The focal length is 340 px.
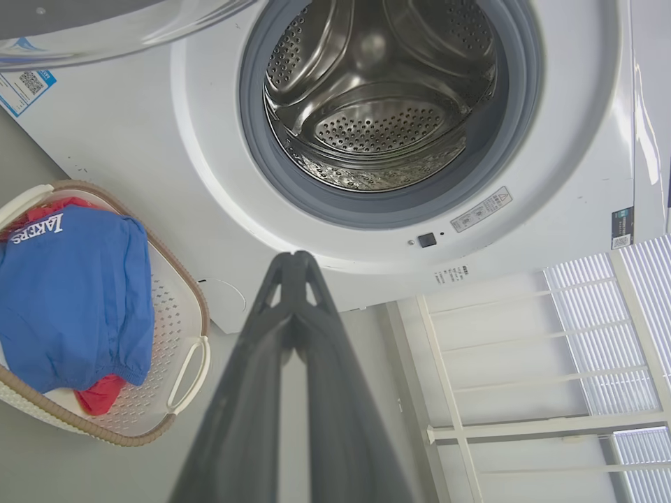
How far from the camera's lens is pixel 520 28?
354 mm

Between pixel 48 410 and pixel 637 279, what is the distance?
6.005 feet

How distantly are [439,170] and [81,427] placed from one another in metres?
0.528

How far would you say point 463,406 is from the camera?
173.7cm

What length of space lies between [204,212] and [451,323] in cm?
159.1

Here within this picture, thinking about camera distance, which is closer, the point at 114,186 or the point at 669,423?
the point at 114,186

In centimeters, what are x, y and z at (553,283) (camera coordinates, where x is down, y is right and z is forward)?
(14.2, 94.8, 159.3)

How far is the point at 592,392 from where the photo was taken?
1497mm

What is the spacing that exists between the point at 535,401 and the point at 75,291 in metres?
1.815

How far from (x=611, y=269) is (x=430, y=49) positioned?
4.337 ft

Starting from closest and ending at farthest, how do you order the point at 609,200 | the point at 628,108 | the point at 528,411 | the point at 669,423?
the point at 628,108 → the point at 609,200 → the point at 669,423 → the point at 528,411

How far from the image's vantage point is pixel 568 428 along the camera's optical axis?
1517 mm

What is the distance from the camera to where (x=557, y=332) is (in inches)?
62.24

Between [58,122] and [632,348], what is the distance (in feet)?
6.325

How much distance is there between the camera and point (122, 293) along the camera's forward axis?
42.8cm

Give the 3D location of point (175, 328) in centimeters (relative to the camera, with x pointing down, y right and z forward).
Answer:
(12.5, -26.0, 53.1)

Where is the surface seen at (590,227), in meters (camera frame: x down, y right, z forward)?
(-0.032, 0.335, 0.480)

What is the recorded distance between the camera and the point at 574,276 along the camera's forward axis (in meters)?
1.556

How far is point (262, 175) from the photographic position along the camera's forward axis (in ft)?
1.598

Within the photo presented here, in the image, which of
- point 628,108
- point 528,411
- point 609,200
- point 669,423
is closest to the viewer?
point 628,108

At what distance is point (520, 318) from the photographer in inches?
65.61

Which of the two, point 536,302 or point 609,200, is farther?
point 536,302

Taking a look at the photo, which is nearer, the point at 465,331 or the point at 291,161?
the point at 291,161
